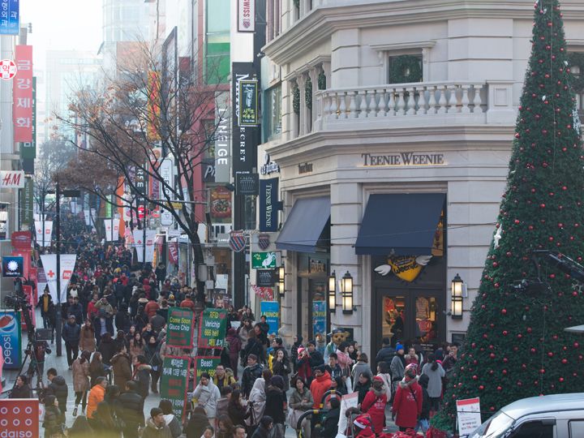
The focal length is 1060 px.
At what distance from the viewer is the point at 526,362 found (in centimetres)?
1455

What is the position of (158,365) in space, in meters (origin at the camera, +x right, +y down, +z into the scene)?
(-3.19, 3.50, 25.42)

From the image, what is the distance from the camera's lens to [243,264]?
4438 cm

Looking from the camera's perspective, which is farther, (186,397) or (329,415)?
(186,397)

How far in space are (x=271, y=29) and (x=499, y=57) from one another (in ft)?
41.6

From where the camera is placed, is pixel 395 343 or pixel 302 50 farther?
pixel 302 50

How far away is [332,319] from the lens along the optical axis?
26.8 m

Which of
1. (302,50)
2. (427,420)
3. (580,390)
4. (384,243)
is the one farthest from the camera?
(302,50)

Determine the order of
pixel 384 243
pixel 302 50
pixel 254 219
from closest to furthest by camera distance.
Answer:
pixel 384 243, pixel 302 50, pixel 254 219

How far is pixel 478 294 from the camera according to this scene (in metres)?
15.3

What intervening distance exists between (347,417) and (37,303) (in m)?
32.1

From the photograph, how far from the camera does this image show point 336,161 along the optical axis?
2653 cm

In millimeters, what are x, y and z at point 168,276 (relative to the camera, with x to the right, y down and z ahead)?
(-7181, 3367, 61750)

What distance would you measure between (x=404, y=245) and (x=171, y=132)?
1622cm

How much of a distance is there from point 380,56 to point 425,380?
963cm

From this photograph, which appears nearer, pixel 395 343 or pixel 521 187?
pixel 521 187

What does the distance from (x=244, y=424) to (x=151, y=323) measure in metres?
11.9

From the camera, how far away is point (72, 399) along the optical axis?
960 inches

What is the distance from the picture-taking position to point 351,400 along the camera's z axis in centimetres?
1588

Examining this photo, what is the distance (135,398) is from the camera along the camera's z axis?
16859mm

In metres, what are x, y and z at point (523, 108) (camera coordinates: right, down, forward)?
(3.32, -1.59, 15.24)

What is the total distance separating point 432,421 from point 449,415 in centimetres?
48

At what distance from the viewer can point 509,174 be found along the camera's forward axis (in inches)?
599
